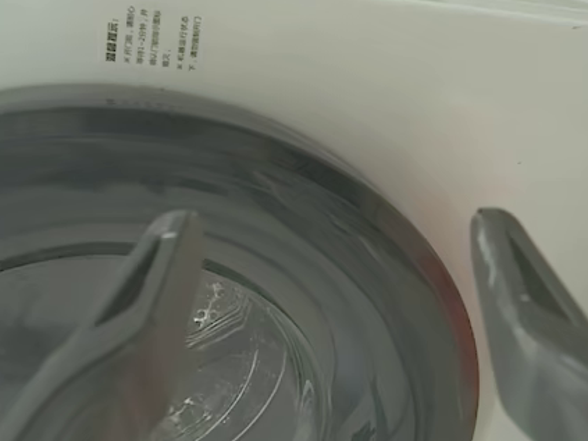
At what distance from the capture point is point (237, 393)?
49.7 centimetres

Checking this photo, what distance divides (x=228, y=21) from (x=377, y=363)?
0.236 metres

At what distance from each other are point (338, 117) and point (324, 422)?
0.715 feet

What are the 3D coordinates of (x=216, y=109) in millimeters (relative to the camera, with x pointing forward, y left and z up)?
(367, 40, 59)

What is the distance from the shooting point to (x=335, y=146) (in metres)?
0.411

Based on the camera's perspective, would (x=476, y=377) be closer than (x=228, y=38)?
No

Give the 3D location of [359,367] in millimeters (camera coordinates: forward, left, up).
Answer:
(458, -44, -99)

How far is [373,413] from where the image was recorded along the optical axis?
47.1 cm

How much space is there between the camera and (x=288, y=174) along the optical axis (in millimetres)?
383

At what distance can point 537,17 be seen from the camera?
1.345 feet

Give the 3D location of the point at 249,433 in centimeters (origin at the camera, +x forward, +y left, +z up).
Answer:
(50.9, 3.2, -15.6)

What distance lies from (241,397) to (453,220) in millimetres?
199

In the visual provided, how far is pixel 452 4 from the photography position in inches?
15.62

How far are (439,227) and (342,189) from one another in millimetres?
91

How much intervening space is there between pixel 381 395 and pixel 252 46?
0.246m

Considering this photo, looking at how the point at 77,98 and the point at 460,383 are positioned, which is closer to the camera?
the point at 77,98

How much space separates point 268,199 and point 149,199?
65 mm

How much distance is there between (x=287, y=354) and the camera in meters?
0.467

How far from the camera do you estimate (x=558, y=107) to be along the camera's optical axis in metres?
0.435

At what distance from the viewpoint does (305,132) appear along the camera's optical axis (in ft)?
1.319
